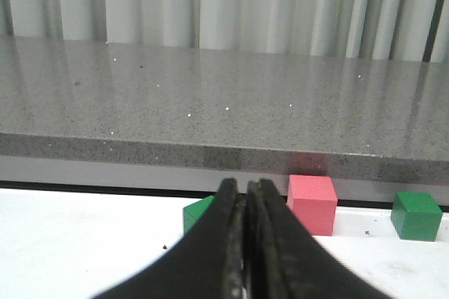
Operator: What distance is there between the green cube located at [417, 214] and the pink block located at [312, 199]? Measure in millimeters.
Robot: 144 mm.
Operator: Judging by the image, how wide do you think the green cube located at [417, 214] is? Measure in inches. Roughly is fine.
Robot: 3 in.
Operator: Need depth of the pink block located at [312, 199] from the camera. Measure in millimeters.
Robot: 513 mm.
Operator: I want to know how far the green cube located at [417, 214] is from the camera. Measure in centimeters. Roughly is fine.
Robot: 52 cm.
